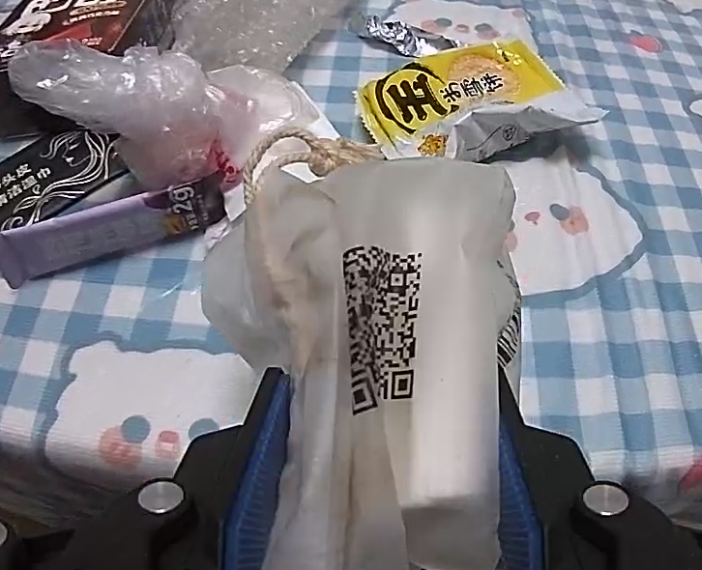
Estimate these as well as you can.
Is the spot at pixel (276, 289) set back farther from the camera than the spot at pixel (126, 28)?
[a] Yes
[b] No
[b] No
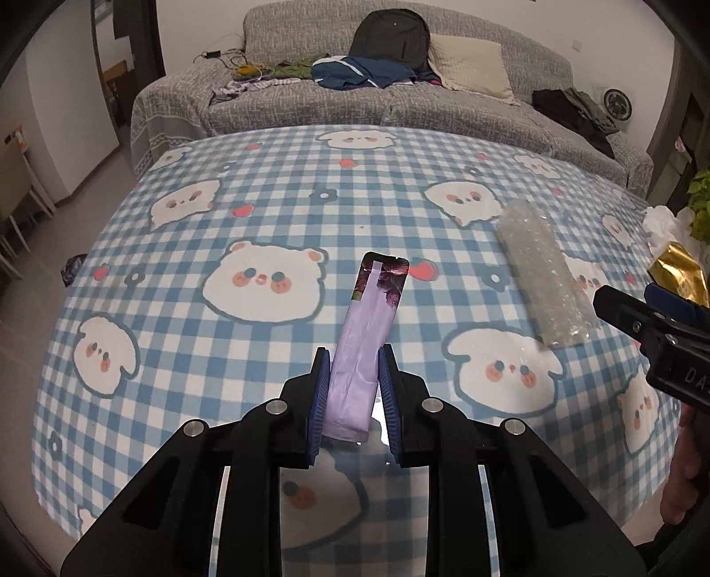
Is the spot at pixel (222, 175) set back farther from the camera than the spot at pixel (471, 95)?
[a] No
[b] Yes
[a] No
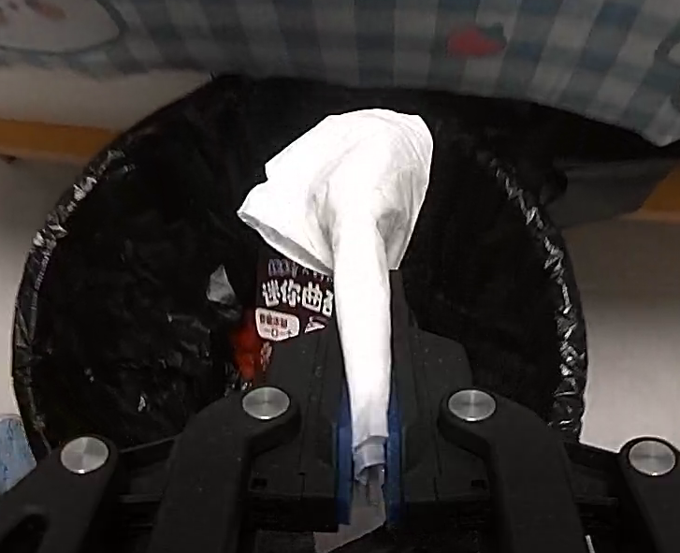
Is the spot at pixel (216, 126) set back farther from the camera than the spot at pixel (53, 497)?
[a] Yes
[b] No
[a] Yes
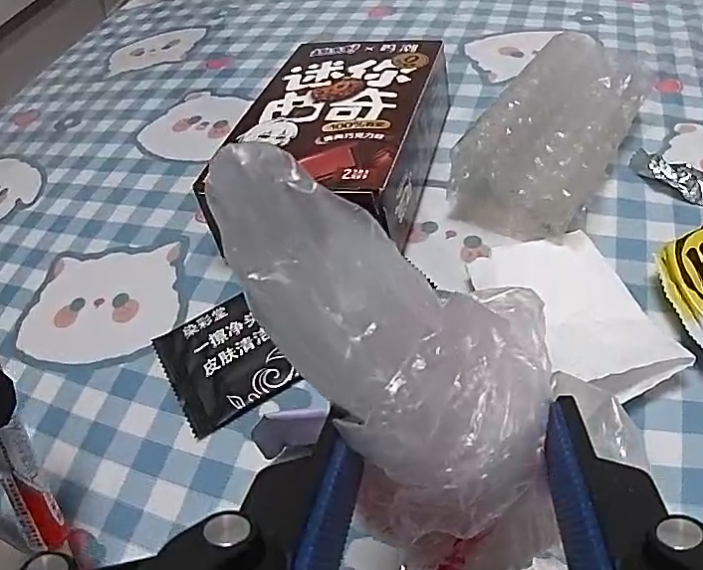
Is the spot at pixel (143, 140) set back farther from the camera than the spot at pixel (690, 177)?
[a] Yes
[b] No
[a] Yes
